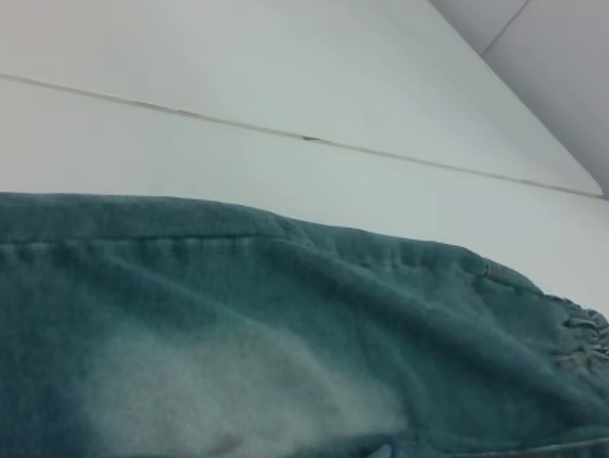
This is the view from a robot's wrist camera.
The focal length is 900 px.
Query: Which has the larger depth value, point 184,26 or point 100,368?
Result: point 184,26
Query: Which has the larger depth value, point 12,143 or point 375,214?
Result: point 375,214
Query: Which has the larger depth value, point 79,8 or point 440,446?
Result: point 79,8
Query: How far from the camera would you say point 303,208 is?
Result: ~53.0 centimeters
